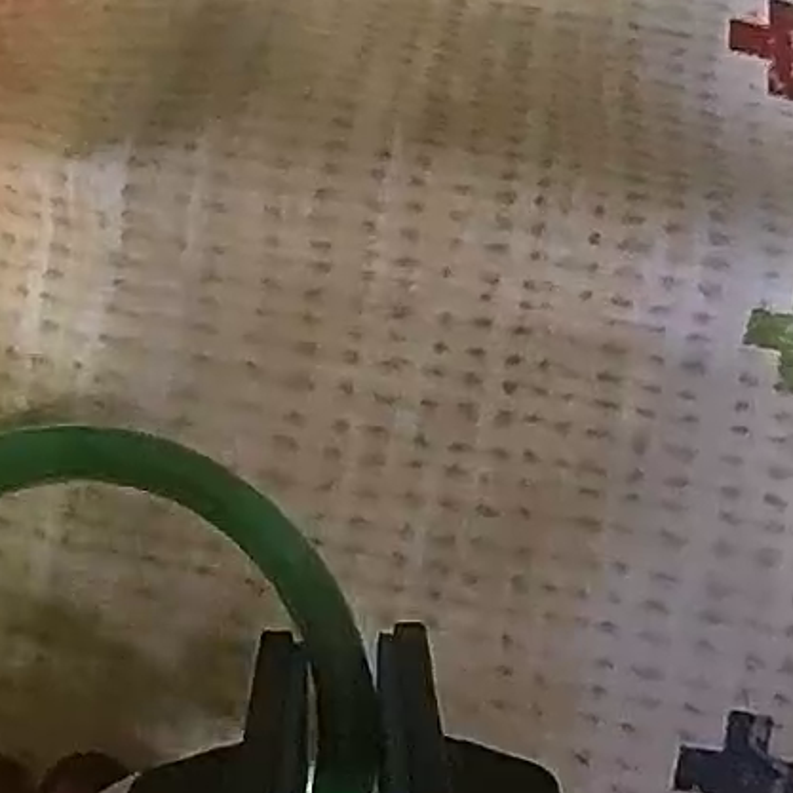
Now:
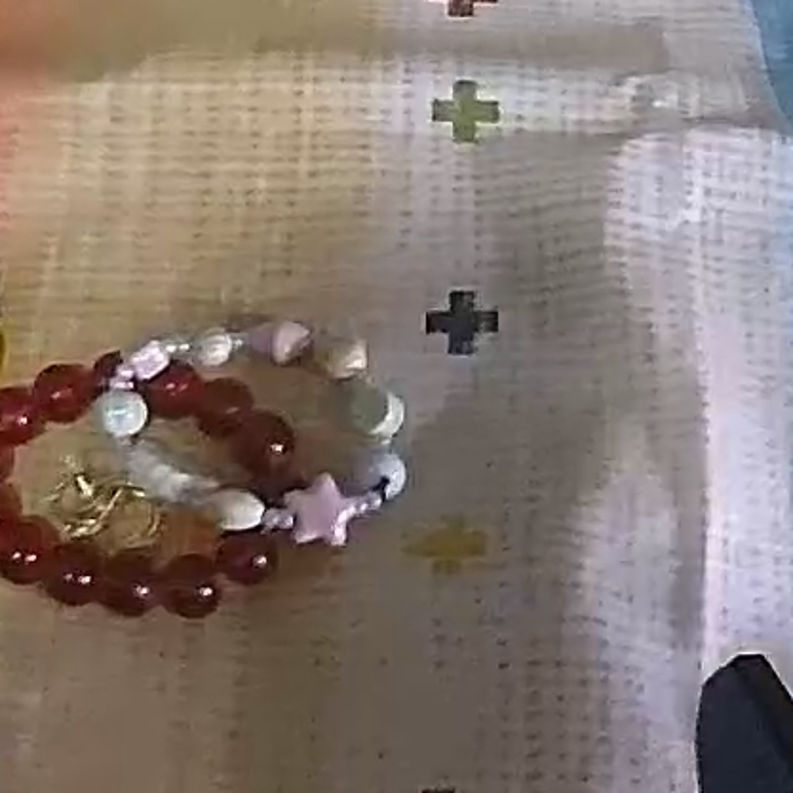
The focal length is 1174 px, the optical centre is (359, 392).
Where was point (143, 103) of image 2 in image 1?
[190, 214]
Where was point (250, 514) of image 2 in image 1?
out of view
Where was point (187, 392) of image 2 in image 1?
out of view
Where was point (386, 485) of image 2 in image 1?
out of view
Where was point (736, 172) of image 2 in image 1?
out of view
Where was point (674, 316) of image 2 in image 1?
out of view
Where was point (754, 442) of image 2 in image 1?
out of view
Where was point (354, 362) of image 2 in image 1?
out of view
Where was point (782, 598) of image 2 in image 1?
out of view
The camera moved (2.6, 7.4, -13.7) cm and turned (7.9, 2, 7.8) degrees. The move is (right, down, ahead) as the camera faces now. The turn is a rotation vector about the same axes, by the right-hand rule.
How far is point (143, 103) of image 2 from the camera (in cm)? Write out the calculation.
In image 1: (190, 214)
Lens distortion: too large to triangulate
Depth ≈ 28.5 cm
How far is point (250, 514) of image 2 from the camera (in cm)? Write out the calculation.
In image 1: out of view, so can't triangulate
Depth ≈ 23.0 cm
